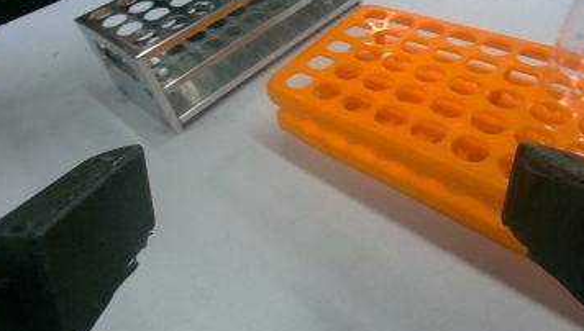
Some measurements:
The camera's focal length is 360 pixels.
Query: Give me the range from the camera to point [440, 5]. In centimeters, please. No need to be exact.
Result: 35
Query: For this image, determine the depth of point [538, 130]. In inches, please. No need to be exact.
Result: 7
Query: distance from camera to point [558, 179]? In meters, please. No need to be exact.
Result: 0.07
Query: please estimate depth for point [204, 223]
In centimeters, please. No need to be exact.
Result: 23
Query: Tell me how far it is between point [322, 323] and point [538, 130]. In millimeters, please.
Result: 145
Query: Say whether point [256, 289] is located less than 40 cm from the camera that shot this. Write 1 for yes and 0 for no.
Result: 1
